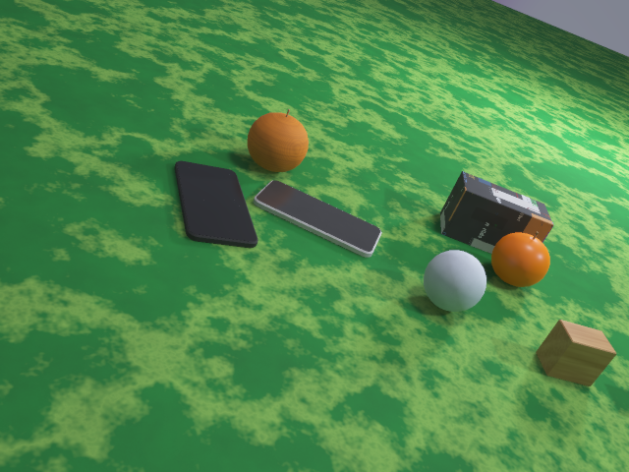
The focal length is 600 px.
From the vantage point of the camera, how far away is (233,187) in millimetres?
698

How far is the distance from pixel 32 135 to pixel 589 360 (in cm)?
63.2

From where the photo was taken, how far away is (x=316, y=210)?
72.1 centimetres

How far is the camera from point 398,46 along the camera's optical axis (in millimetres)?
1794

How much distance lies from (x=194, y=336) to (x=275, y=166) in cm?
32.6

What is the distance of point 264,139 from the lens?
0.742 meters

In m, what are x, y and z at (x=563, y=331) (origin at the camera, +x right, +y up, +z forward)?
(0.251, -0.096, 0.604)

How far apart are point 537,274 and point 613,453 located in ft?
0.756

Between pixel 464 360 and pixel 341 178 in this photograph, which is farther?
pixel 341 178

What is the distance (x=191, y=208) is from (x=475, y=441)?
13.92 inches

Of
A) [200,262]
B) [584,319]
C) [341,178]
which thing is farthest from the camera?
[341,178]

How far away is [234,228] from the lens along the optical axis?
0.625m

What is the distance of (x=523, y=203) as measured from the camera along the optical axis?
804 mm

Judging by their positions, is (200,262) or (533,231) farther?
(533,231)

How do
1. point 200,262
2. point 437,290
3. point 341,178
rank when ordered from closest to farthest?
point 200,262, point 437,290, point 341,178

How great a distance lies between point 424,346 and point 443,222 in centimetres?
27.6

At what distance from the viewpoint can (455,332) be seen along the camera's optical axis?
62.0 centimetres

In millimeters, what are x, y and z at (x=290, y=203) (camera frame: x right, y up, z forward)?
(-29, 39, 714)

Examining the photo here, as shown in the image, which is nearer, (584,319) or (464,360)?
(464,360)

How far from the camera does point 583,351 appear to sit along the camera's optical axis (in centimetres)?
59.4

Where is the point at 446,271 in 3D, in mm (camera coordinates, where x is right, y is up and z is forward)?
(135, -37, 614)

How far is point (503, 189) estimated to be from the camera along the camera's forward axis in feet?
2.701

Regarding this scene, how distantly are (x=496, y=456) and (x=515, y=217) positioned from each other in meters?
0.371
